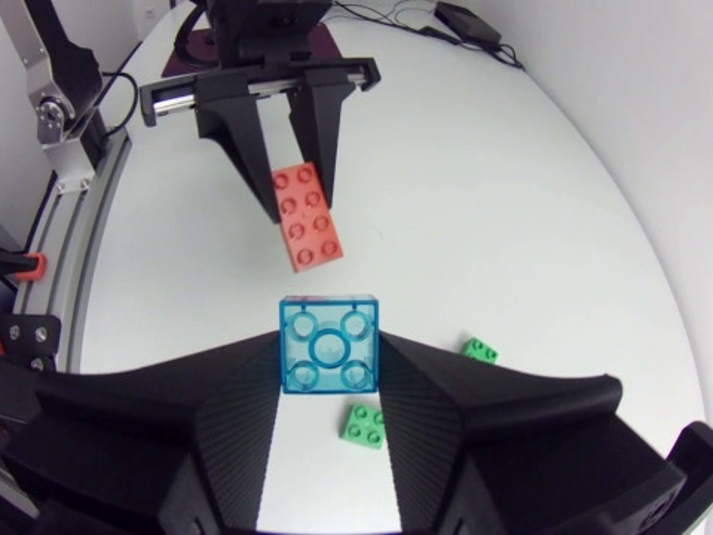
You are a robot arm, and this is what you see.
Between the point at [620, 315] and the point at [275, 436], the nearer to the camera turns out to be the point at [275, 436].
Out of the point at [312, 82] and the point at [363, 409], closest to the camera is the point at [312, 82].
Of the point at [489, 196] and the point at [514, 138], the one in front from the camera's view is the point at [489, 196].
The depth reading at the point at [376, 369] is 10.6 cm.
